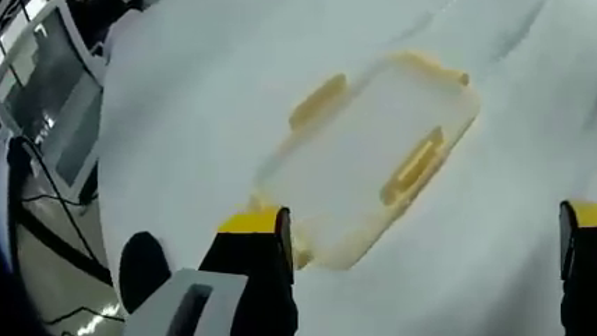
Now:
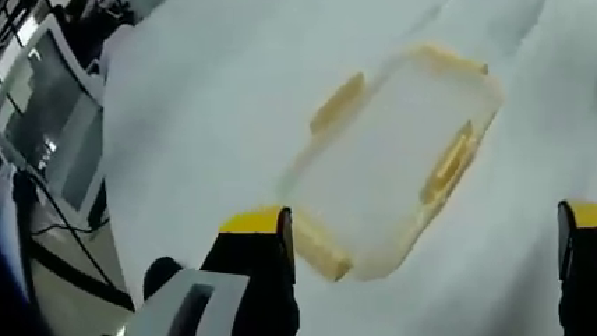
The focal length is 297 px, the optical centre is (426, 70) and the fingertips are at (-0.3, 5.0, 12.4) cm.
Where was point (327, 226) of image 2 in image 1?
[297, 219]
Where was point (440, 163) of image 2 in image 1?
[402, 167]
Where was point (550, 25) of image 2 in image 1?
[541, 39]
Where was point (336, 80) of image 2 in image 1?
[319, 79]
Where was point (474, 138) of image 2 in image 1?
[446, 145]
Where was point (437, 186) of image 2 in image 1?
[399, 187]
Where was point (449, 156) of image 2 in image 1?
[413, 161]
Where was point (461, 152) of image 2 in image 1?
[427, 157]
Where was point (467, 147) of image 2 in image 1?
[436, 152]
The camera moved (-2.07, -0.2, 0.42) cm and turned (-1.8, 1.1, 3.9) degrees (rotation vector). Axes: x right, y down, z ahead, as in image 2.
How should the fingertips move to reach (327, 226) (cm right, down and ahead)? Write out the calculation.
In image 1: (297, 219)
Lens distortion: too large to triangulate
Estimated depth ≈ 17.6 cm
Right of the camera ≈ -6.8 cm
Down from the camera ≈ 10.8 cm
Offset = (right, down, depth) - fingertips = (-6.8, 10.8, 17.6) - (-0.3, 5.0, 12.4) = (-6.5, 5.8, 5.2) cm
Is that point where the fingertips would close? no
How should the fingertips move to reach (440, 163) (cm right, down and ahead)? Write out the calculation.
In image 1: (402, 167)
Lens distortion: small
With the camera's turn undone = (402, 167) rotated by (1.8, -1.1, -3.9) degrees = (403, 159)
Disparity in x = 403 - 440 = -37 px
Pixels from centre = 403 - 426 = -23 px
Depth = (focal length · move right - pixels from centre · move ahead) / disparity = (297 · (-2.07) - (-23) · 0.42) / (-37) = (-614.79 - (-9.66)) / (-37) = -605.13 / (-37) = 16.4 cm
Right of the camera ≈ 0.8 cm
Down from the camera ≈ 5.3 cm
Offset = (right, down, depth) - fingertips = (0.8, 5.3, 16.4) - (-0.3, 5.0, 12.4) = (1.1, 0.3, 4.0) cm
Is that point where the fingertips would close? no
